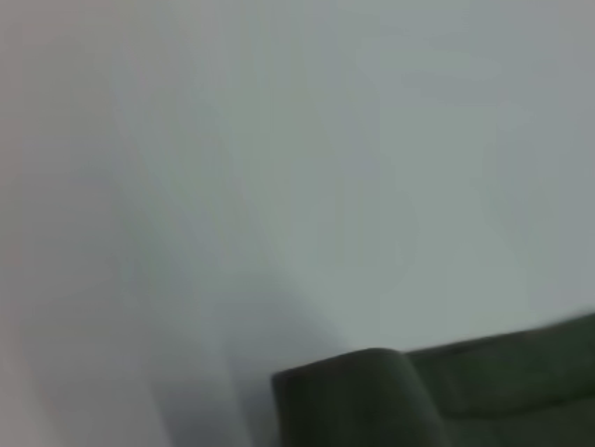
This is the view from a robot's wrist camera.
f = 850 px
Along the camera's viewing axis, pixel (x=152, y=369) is 0.211 meters out.
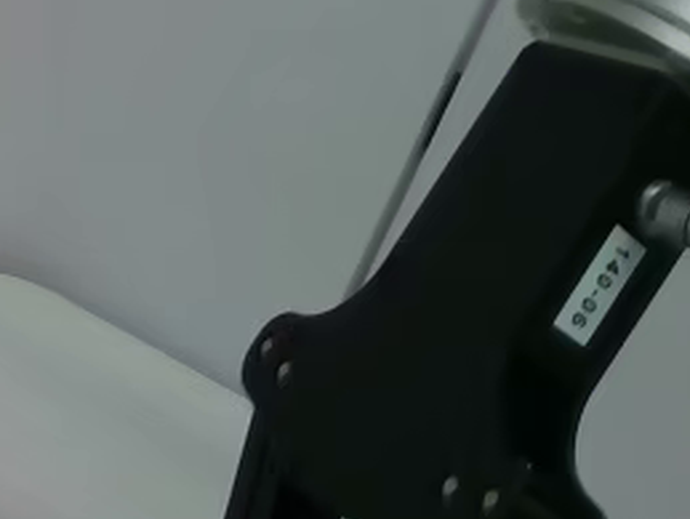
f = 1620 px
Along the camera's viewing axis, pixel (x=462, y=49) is 0.801 meters out.
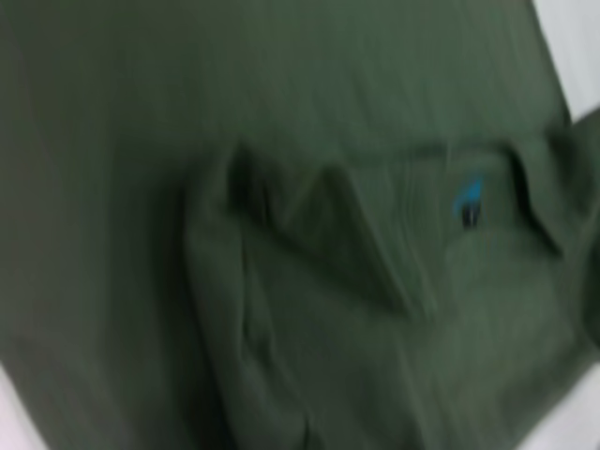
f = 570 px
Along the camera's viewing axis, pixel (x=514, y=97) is 0.475 meters out.
